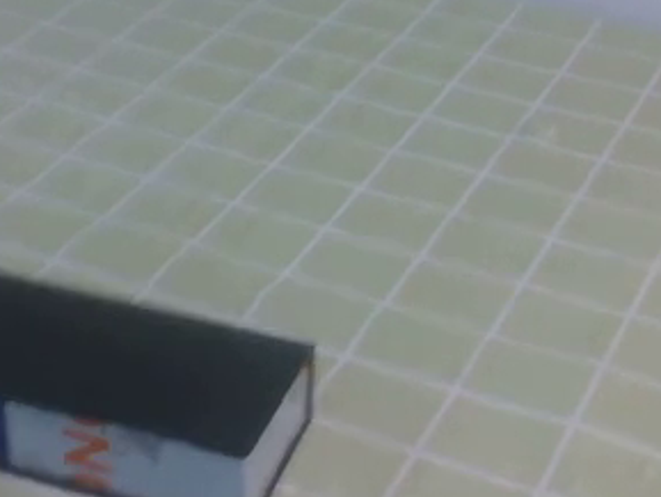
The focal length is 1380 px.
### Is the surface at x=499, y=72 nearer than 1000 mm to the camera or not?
yes

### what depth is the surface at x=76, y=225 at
660 mm

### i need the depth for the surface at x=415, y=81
787 mm

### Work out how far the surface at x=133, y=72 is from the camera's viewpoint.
789 mm

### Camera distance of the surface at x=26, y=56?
802 mm

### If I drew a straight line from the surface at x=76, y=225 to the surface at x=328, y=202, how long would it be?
123 mm

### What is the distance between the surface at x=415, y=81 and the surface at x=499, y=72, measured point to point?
50 mm

